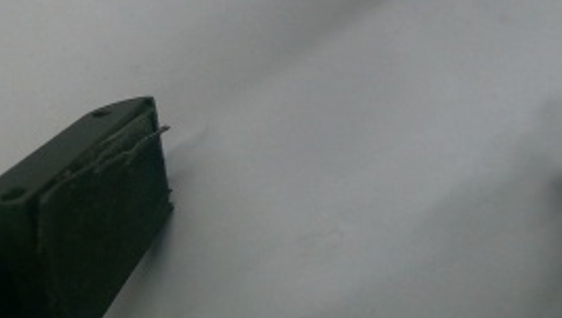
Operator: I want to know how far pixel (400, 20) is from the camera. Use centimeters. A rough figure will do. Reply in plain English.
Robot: Pixel (400, 20) has a depth from the camera of 12 cm.
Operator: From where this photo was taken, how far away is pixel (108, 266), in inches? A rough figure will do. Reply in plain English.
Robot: The estimated depth of pixel (108, 266) from the camera is 3 in.
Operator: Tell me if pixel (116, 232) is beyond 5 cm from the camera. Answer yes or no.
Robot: yes
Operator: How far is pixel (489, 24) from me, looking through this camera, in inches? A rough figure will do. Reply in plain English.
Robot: The depth of pixel (489, 24) is 5 in.
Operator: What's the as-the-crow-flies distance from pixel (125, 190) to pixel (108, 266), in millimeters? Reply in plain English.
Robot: The Euclidean distance from pixel (125, 190) to pixel (108, 266) measures 12 mm.
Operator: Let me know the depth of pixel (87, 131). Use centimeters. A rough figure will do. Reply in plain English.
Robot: The z-distance from the camera to pixel (87, 131) is 8 cm.
